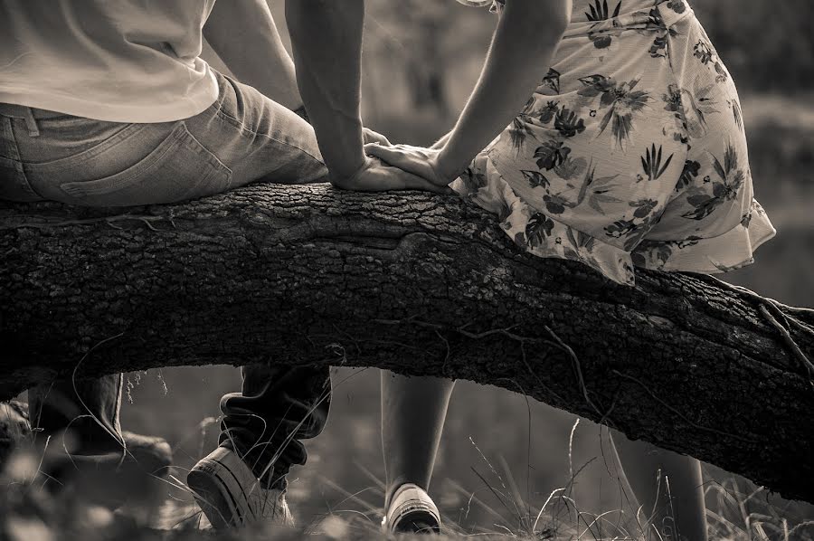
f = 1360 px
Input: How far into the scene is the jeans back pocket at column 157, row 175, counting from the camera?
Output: 1.549 m
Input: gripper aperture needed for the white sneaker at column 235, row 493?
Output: 0.089 m
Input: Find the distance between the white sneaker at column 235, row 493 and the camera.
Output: 1.747 m
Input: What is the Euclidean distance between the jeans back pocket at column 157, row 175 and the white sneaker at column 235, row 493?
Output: 0.445 m
